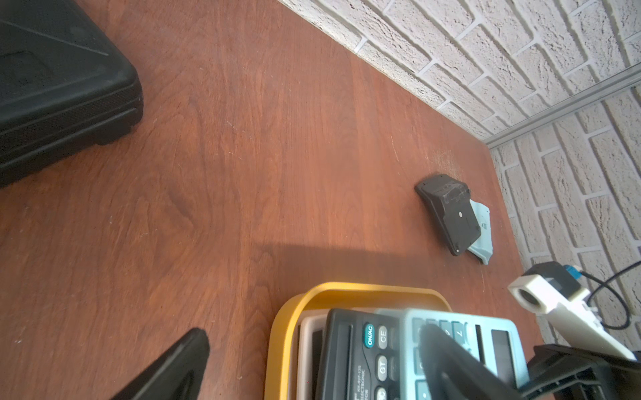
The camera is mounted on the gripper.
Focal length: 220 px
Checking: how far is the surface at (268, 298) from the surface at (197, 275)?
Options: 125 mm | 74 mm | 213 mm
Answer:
74 mm
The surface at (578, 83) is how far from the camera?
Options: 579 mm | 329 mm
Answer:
579 mm
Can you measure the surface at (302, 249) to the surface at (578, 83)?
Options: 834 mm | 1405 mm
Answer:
834 mm
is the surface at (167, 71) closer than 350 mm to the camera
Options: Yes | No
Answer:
Yes
